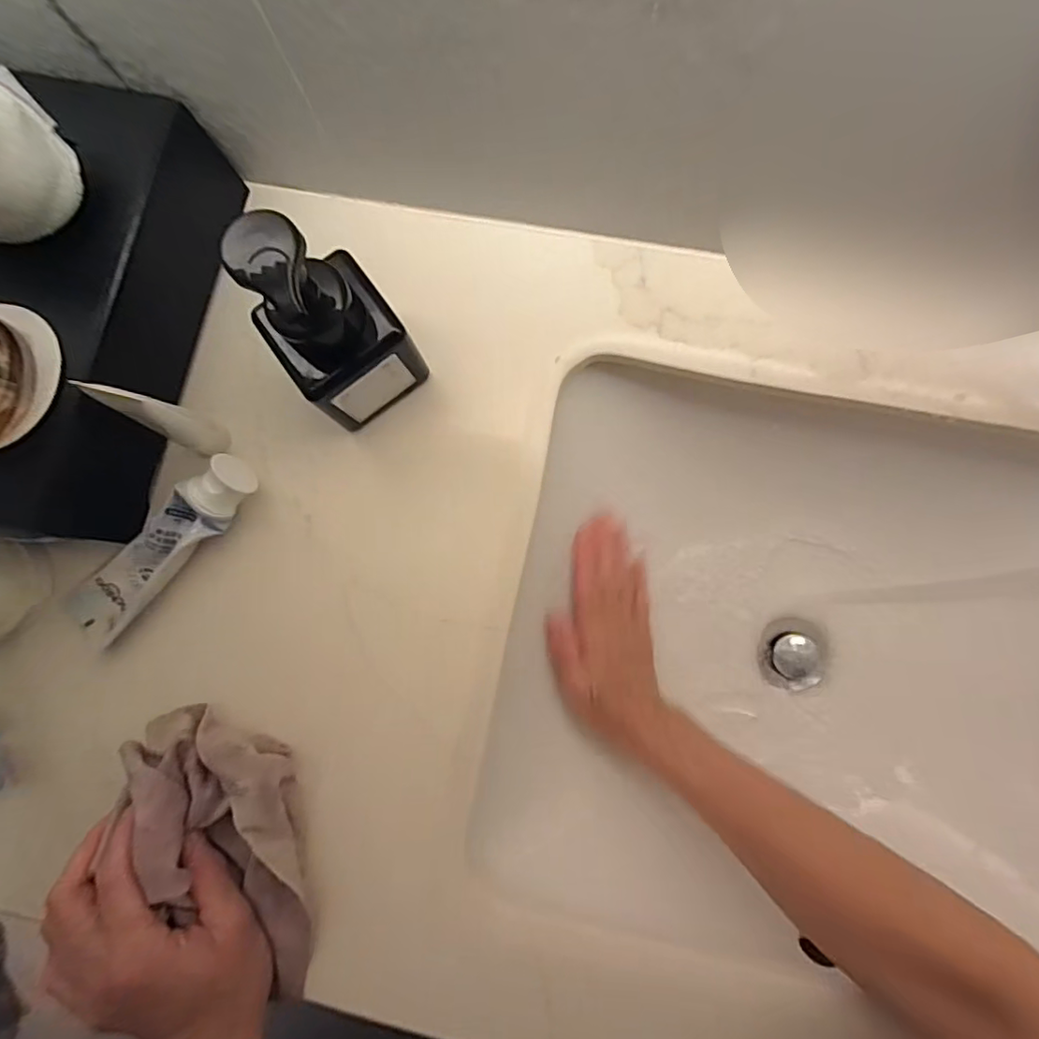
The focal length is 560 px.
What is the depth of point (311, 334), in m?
0.270
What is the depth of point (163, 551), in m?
0.326
